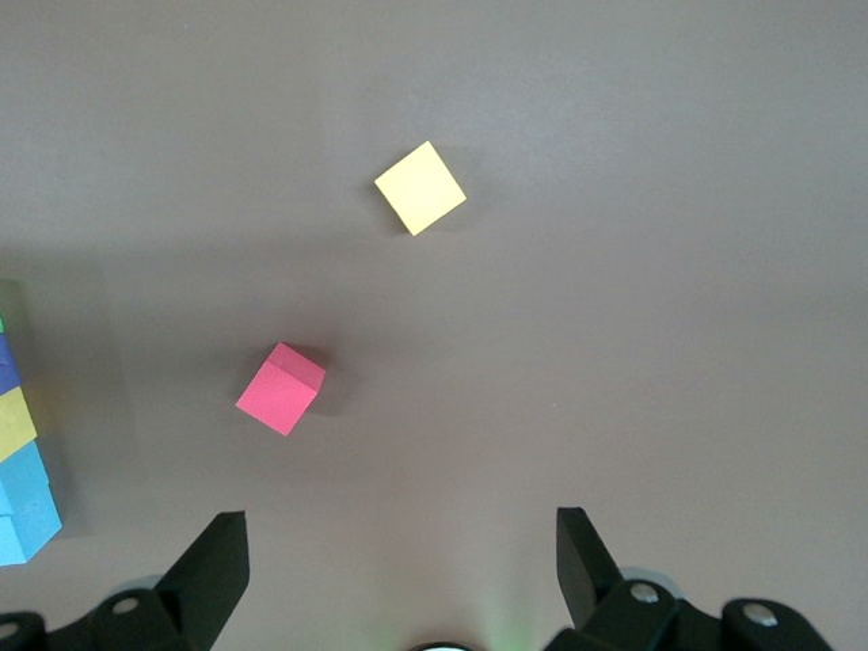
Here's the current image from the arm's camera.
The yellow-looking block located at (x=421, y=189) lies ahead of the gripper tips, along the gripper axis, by 334 mm.
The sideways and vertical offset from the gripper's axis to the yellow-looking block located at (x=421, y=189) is 1 mm to the left and 148 mm up.
